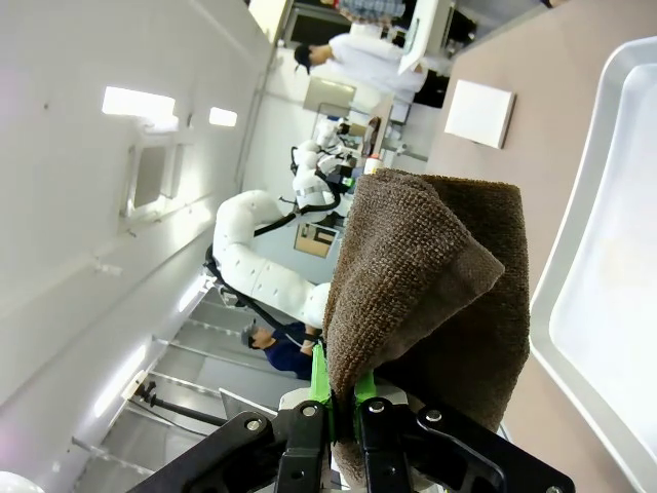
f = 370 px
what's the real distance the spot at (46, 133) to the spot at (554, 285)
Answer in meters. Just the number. 2.19
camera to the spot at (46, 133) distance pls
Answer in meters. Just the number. 1.51
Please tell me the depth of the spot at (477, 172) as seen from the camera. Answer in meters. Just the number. 0.69
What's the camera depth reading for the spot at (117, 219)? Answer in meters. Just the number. 2.55
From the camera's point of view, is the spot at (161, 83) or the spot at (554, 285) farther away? spot at (161, 83)
